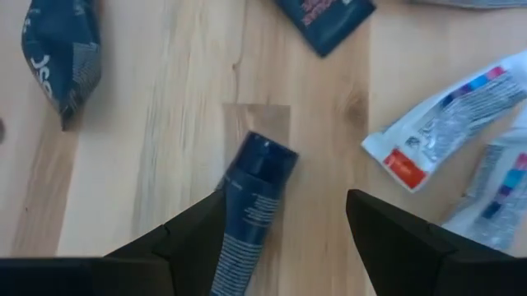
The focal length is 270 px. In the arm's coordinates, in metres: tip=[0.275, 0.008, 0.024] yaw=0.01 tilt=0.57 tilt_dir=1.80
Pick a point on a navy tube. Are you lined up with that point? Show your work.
Navy tube: pixel (251, 215)
Where the gripper would land: (293, 199)
Gap right in the image ≈ -0.020 m
Gap up in the image ≈ -0.008 m
Image right, in the arm's axes = (cos(yaw), sin(yaw)) = (cos(0.01), sin(0.01)) = (1.000, 0.010)
Image up, in the arm's axes = (-sin(yaw), cos(yaw)) = (-0.010, 1.000)
Move = gap right * image right + gap up * image up = -0.020 * (1.000, 0.010) + (-0.008) * (-0.010, 1.000) = (-0.020, -0.008) m
Goal = tip + move = (0.275, 0.008) + (-0.020, -0.008) = (0.255, 0.000) m
Distance to move = sqrt((-0.020)^2 + (-0.008)^2) = 0.022 m
Lined up (within 0.02 m)? 0.022 >= 0.02, so no
